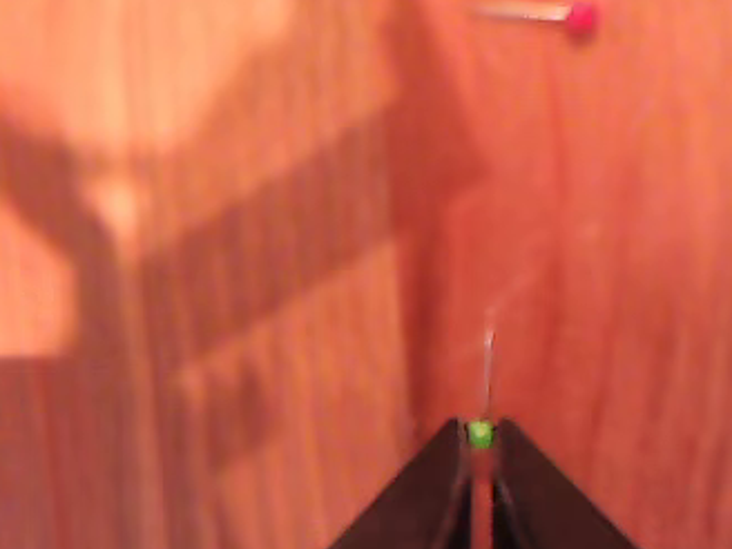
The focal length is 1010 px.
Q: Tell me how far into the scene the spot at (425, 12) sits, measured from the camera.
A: ~13.1 cm
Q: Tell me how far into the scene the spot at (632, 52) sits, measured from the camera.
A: ~12.9 cm
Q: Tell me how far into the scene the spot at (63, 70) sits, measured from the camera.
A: ~13.8 cm
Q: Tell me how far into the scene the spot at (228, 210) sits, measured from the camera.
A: ~13.9 cm
